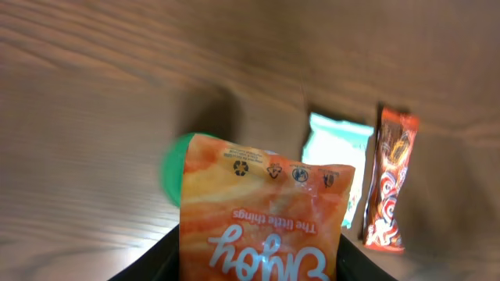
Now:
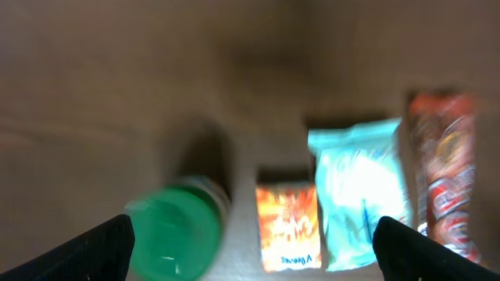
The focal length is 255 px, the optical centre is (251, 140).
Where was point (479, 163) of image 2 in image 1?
[410, 167]
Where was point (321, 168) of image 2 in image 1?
[312, 145]
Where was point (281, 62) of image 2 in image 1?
[296, 56]
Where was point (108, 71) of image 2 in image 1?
[145, 19]
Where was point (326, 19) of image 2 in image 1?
[336, 31]
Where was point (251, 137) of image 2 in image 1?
[259, 110]
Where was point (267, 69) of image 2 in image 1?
[284, 58]
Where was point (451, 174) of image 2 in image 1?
[396, 170]
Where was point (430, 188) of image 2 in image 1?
[382, 176]
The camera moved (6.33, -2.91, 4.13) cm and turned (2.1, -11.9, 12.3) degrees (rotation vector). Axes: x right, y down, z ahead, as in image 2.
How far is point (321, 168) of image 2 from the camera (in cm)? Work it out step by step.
Same point in image 1: (312, 145)
Lens distortion: small
With the camera's turn undone = (312, 145) rotated by (-2.1, 11.9, -12.3) degrees = (372, 135)
Parallax in x = 372 − 321 = 51 px
Pixels from centre = 372 − 251 = 121 px
Depth = (focal length × move right − pixels from centre × move ahead) ÷ parallax = (255 × 6.33 − 121 × 4.13) ÷ 51 = (1614.15 − 499.73) ÷ 51 = 1114.42 ÷ 51 = 21.9 cm
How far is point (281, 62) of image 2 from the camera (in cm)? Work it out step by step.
Same point in image 1: (296, 56)
Lens distortion: small
With the camera's turn undone = (296, 56) rotated by (-2.1, 11.9, -12.3) degrees = (333, 48)
Parallax in x = 333 − 281 = 52 px
Pixels from centre = 333 − 251 = 82 px
Depth = (focal length × move right − pixels from centre × move ahead) ÷ parallax = (255 × 6.33 − 82 × 4.13) ÷ 52 = (1614.15 − 338.66) ÷ 52 = 1275.49 ÷ 52 = 24.5 cm
